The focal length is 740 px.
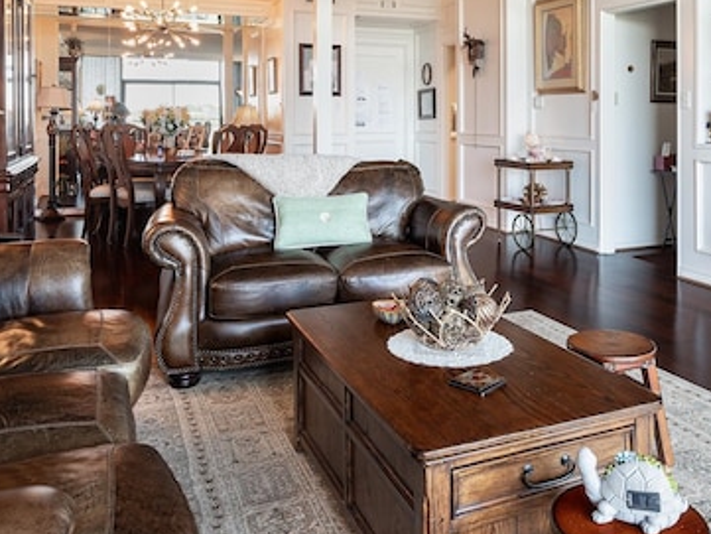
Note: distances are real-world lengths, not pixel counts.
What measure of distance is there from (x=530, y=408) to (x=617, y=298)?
10.6 feet

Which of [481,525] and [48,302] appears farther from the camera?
[48,302]

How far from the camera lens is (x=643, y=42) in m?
6.18

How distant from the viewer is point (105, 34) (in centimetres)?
1037

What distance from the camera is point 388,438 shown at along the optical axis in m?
1.81

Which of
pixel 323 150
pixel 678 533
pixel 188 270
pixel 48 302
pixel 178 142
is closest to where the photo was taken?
pixel 678 533

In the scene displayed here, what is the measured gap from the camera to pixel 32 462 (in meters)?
1.47

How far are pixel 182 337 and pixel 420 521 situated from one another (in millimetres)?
1926

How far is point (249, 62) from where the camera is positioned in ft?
33.8

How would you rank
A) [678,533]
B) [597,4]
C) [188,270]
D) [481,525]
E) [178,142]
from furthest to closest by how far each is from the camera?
1. [178,142]
2. [597,4]
3. [188,270]
4. [481,525]
5. [678,533]

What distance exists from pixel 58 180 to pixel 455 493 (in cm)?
972

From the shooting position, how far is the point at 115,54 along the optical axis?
10589 millimetres

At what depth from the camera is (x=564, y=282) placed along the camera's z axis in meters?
5.17

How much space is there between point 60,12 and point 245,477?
8.42 m

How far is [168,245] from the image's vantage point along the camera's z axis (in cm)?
325

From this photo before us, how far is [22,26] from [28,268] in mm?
3525

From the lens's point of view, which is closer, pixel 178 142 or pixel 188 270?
pixel 188 270

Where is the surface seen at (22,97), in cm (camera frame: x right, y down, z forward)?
(-239, -124, 562)

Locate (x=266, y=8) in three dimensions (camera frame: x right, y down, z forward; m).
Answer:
(-1.12, -3.30, 9.47)

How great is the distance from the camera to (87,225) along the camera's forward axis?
780 cm

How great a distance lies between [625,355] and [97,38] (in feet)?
32.2

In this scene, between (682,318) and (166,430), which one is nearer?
(166,430)

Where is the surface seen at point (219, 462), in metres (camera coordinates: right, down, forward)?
(-0.44, 0.64, 2.62)
